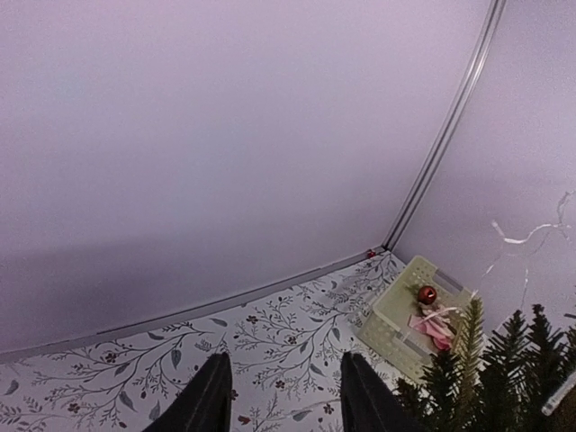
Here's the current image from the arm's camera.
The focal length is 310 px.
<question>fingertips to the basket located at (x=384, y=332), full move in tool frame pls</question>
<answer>Right 16.8 cm, down 30.5 cm, forward 28.2 cm</answer>
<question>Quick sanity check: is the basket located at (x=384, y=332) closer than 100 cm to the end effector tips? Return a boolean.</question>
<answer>True</answer>
